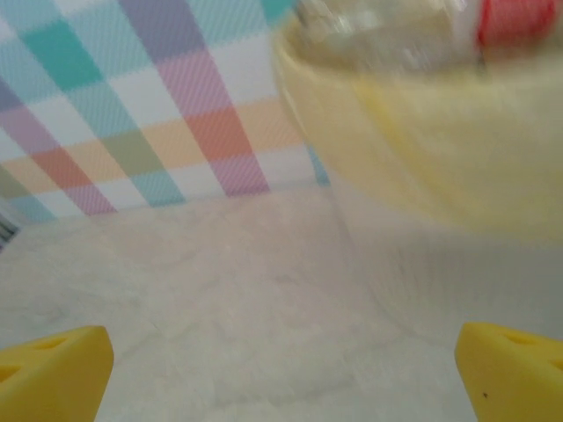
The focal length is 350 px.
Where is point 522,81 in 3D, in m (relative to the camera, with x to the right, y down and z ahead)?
(0.088, -0.047, 0.122)

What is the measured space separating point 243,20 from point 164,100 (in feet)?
0.580

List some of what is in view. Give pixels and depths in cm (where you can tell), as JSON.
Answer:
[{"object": "red label", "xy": [519, 17], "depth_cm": 22.1}, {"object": "blurred pale-yellow bin", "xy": [422, 158], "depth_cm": 16.6}, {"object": "clear bottle", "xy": [396, 35]}, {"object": "checked wall", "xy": [133, 114], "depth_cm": 54.9}, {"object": "pale marbled tabletop", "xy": [219, 308], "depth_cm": 46.9}]

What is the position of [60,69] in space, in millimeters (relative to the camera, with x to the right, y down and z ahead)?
(-323, -213, 510)

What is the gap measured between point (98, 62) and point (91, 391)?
1.732ft

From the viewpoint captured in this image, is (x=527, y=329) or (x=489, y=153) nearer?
(x=489, y=153)

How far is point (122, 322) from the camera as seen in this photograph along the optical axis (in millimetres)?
506

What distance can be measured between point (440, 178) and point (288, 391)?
0.961 feet

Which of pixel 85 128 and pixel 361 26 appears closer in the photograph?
pixel 361 26

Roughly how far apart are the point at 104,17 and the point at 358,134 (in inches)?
16.94

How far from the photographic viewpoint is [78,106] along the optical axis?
0.554 metres

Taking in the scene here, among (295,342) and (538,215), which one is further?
(295,342)

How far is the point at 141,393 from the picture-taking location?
41.7 centimetres

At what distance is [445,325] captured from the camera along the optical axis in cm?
30.8

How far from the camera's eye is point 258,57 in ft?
1.488

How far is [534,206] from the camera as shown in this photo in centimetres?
16.1

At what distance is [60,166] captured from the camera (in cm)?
66.2

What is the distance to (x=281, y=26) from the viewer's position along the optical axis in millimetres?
249
